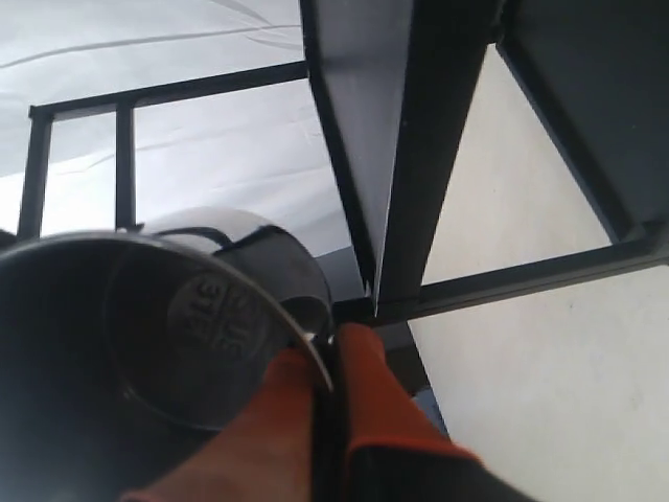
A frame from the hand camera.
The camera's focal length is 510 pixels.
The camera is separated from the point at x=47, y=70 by 67.8 cm.
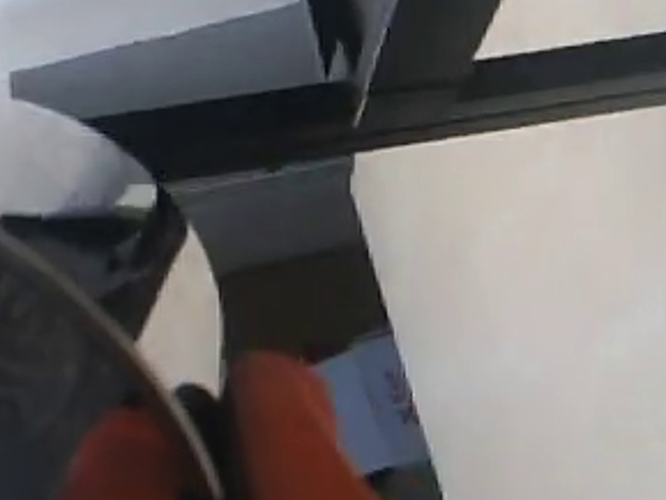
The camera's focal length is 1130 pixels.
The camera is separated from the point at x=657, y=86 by 24.2 cm.
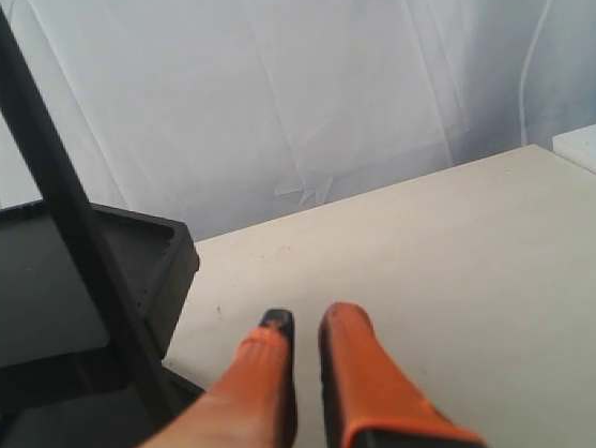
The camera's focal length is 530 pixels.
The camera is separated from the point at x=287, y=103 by 63.6 cm.
